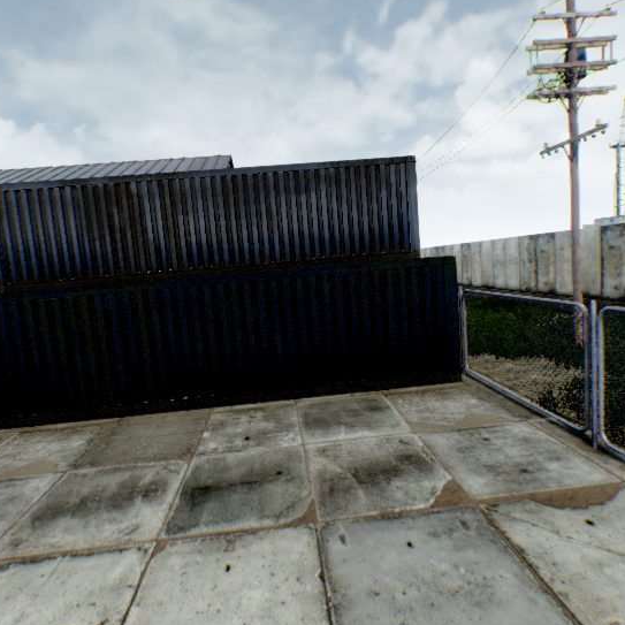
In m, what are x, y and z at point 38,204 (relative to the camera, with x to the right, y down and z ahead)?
(-7.66, -3.05, 9.84)

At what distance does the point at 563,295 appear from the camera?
17343 mm

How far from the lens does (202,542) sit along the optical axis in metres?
4.33

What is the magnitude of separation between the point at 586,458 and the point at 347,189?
27.0 feet

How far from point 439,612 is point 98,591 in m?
3.29

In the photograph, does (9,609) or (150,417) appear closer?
(9,609)

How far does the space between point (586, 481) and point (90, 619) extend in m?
5.86

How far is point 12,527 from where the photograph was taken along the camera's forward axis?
4772 millimetres

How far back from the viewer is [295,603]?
3.51 m

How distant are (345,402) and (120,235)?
7.72 meters

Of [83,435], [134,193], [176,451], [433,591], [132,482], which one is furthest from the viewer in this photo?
[134,193]

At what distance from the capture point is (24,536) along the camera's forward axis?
4.59 metres

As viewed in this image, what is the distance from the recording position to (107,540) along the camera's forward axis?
14.6 feet

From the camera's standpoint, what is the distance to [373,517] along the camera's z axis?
4591mm

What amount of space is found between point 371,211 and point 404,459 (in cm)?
731

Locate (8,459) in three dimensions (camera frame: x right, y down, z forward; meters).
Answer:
(-5.57, 2.67, 6.62)

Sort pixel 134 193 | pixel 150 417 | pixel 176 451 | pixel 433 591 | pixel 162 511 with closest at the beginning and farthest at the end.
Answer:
pixel 433 591
pixel 162 511
pixel 176 451
pixel 150 417
pixel 134 193

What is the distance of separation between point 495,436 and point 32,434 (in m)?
9.07

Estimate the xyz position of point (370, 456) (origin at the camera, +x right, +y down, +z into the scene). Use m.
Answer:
(0.90, 2.25, 5.97)

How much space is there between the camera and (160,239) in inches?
406

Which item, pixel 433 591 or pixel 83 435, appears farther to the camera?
pixel 83 435

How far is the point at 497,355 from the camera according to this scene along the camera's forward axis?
11.2 meters
